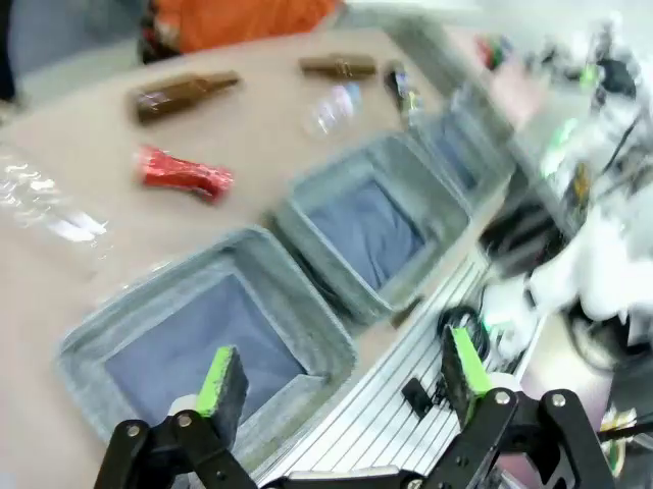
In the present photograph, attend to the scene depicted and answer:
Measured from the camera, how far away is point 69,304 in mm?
352

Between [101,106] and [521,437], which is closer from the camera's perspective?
[521,437]

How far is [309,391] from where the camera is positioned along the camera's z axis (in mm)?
454

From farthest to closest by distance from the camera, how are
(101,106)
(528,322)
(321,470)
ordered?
(528,322) > (321,470) > (101,106)

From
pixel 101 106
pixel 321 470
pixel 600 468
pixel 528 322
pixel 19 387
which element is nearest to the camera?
pixel 600 468

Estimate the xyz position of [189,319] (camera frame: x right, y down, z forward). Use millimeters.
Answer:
(-166, 84, 420)

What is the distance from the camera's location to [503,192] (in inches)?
38.75

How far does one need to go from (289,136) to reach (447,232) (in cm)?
33.4

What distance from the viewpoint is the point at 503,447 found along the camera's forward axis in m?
0.088

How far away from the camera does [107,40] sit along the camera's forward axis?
1.417 metres

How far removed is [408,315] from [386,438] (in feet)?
0.844

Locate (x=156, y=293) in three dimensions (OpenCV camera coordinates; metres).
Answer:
(-0.197, 0.051, 0.396)

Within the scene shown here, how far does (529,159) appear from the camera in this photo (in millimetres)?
1569

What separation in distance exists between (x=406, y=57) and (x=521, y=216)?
1556 millimetres

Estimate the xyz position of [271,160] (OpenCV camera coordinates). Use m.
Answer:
(-0.088, -0.145, 0.581)

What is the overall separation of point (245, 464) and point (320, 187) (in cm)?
41.5

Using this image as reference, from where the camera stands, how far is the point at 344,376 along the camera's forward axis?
1.415 ft

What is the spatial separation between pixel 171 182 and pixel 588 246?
81.1 centimetres

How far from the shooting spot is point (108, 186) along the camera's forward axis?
1.399 feet

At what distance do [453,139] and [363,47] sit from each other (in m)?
0.340

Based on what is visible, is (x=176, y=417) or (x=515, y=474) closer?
(x=176, y=417)

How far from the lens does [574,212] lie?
1.550 m

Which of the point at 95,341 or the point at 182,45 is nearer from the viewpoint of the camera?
the point at 95,341
